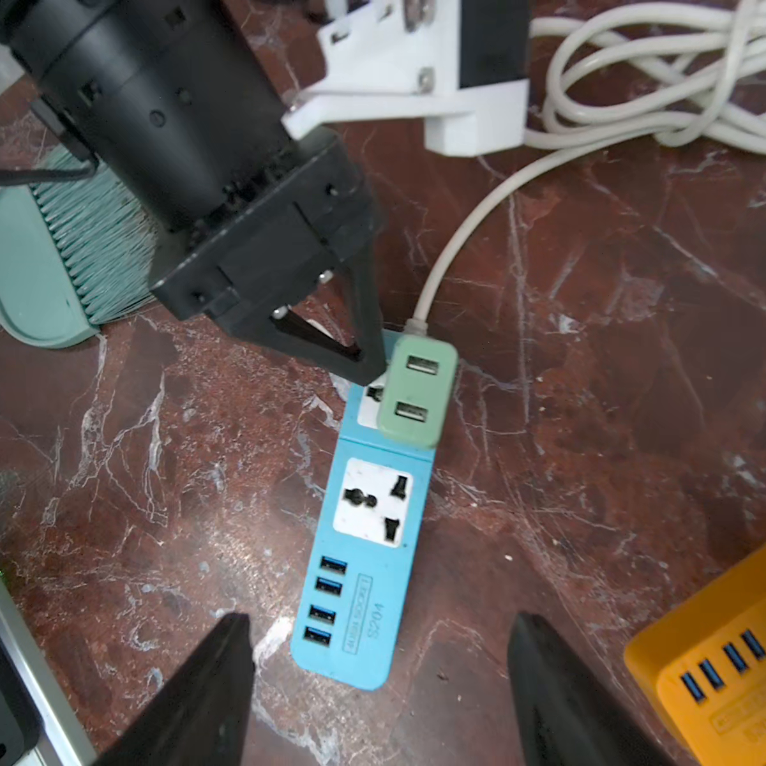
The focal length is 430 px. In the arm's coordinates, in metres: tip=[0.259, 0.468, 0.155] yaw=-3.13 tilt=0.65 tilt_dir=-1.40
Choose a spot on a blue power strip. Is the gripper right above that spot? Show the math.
Blue power strip: pixel (371, 531)
Spot straight below the gripper: (410, 543)
Error right in the picture ≈ -0.019 m
Error up in the picture ≈ 0.004 m
Picture right, in the arm's axes = (cos(yaw), sin(yaw)) = (cos(-3.13), sin(-3.13)) = (-1.000, -0.012)
Picture up, in the arm's axes = (-sin(yaw), cos(yaw)) = (0.012, -1.000)
Move = error right * picture right + error up * picture up = -0.019 * (-1.000, -0.012) + 0.004 * (0.012, -1.000) = (0.019, -0.004) m
New position = tip + move = (0.259, 0.468) + (0.019, -0.004) = (0.278, 0.464) m
Length of the move = sqrt(0.019^2 + (-0.004)^2) = 0.019 m
Lined up (within 0.02 m)? 0.019 < 0.02, so yes
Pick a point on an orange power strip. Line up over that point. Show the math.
Orange power strip: pixel (743, 630)
Spot straight below the gripper: (410, 543)
Error right in the picture ≈ 0.145 m
Error up in the picture ≈ -0.031 m
Picture right, in the arm's axes = (cos(yaw), sin(yaw)) = (cos(-3.13), sin(-3.13)) = (-1.000, -0.012)
Picture up, in the arm's axes = (-sin(yaw), cos(yaw)) = (0.012, -1.000)
Move = error right * picture right + error up * picture up = 0.145 * (-1.000, -0.012) + (-0.031) * (0.012, -1.000) = (-0.145, 0.029) m
New position = tip + move = (0.259, 0.468) + (-0.145, 0.029) = (0.114, 0.497) m
Length of the move = sqrt((-0.145)^2 + 0.029^2) = 0.148 m
Lined up before moving (within 0.02 m)? 0.148 >= 0.02, so no
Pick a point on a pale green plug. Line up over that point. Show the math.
Pale green plug: pixel (415, 391)
Spot straight below the gripper: (410, 543)
Error right in the picture ≈ 0.005 m
Error up in the picture ≈ 0.061 m
Picture right, in the arm's axes = (cos(yaw), sin(yaw)) = (cos(-3.13), sin(-3.13)) = (-1.000, -0.012)
Picture up, in the arm's axes = (-sin(yaw), cos(yaw)) = (0.012, -1.000)
Move = error right * picture right + error up * picture up = 0.005 * (-1.000, -0.012) + 0.061 * (0.012, -1.000) = (-0.004, -0.061) m
New position = tip + move = (0.259, 0.468) + (-0.004, -0.061) = (0.255, 0.407) m
Length of the move = sqrt((-0.004)^2 + (-0.061)^2) = 0.061 m
Lined up before moving (within 0.02 m)? 0.061 >= 0.02, so no
